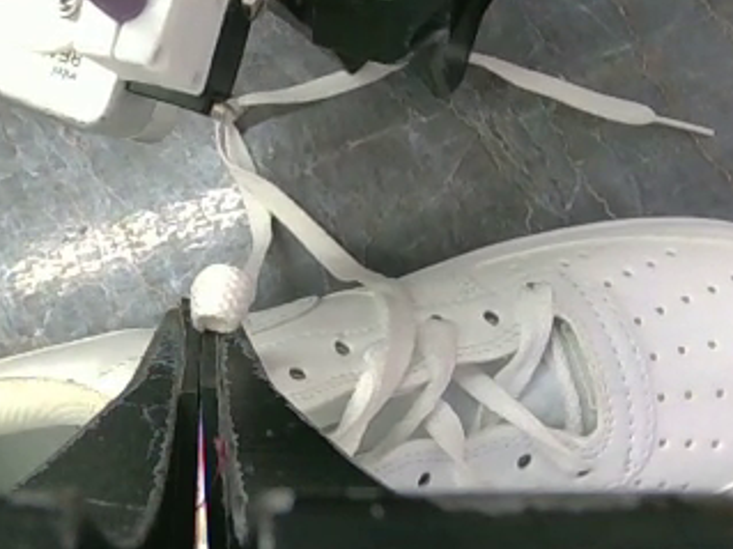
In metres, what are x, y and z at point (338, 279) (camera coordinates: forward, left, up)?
(0.306, 0.010, -0.001)

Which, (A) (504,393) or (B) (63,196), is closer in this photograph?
(A) (504,393)

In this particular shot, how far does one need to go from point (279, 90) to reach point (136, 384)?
0.225 m

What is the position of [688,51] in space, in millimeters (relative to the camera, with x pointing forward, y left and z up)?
(314, -105, 74)

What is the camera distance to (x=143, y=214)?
312 mm

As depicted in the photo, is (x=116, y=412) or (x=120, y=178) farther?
(x=120, y=178)

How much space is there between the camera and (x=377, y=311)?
0.756 feet

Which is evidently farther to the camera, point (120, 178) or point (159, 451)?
point (120, 178)

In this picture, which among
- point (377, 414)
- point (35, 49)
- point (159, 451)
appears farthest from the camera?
point (377, 414)

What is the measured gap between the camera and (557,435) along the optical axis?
22.3cm

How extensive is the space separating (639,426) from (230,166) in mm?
157

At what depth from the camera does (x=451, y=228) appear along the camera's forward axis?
30.7 cm

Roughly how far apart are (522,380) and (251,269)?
11.4 cm

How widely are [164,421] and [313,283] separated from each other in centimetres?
21.0

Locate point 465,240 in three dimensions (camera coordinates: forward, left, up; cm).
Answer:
(30.6, -3.2, 1.2)

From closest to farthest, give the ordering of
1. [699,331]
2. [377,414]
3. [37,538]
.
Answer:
[37,538] < [377,414] < [699,331]

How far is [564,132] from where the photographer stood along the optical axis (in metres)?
0.311

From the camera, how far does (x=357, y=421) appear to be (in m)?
0.202

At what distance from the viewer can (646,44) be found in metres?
0.315

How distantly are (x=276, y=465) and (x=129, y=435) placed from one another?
0.017m

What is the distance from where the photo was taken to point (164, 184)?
0.314m

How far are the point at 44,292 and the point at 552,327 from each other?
6.99 inches

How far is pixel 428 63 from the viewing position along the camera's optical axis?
10.70 inches
